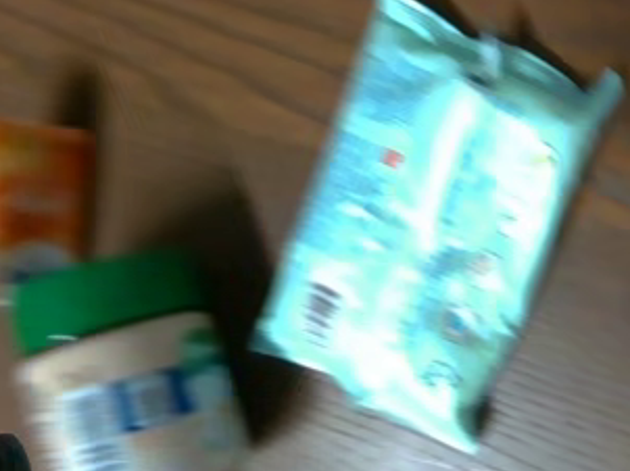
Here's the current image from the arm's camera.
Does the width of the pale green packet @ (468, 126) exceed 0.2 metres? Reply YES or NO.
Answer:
NO
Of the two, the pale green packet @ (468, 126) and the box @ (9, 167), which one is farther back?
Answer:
the box
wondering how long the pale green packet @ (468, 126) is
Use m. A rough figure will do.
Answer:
0.13 metres
